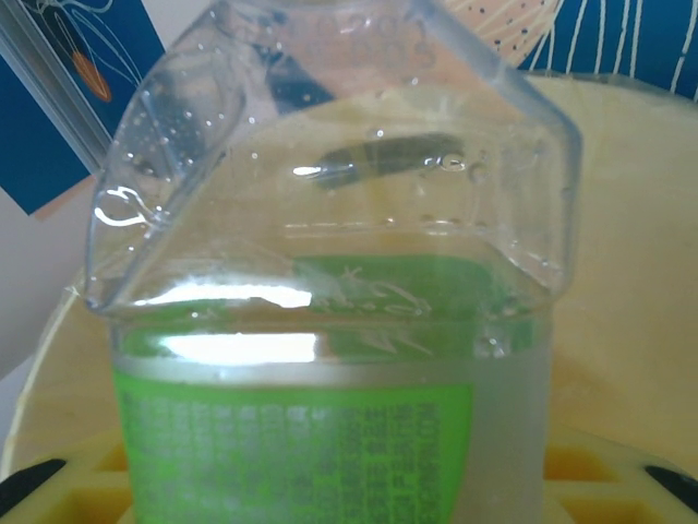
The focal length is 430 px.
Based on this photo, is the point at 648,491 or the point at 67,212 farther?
the point at 67,212

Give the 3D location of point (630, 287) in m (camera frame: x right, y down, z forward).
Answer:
(0.126, 0.011, 0.188)

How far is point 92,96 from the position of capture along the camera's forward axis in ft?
1.755

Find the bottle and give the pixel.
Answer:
(327,328)

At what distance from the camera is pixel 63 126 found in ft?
1.854

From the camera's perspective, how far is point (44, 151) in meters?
0.563

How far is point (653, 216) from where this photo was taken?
0.166m

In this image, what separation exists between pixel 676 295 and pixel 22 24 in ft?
2.162

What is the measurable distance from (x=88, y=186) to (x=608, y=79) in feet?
2.162

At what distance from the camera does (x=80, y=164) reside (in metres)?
0.604

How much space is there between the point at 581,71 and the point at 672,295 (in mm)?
104

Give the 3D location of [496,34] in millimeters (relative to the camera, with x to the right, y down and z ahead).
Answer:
(71, -107, 200)

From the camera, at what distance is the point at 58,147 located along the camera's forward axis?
57.5cm

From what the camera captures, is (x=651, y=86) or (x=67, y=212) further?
(x=67, y=212)

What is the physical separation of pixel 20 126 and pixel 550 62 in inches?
24.14

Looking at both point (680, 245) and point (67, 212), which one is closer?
point (680, 245)

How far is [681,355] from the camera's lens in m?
0.184

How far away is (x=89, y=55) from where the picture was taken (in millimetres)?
460
